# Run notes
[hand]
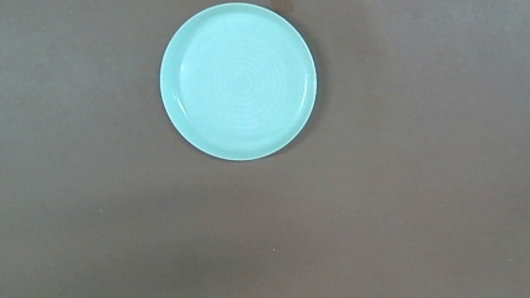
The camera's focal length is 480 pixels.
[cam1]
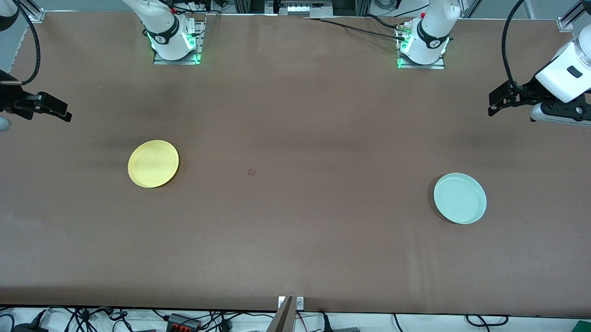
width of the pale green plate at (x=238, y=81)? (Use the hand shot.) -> 187 millimeters
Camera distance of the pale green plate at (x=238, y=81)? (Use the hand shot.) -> 576 millimeters
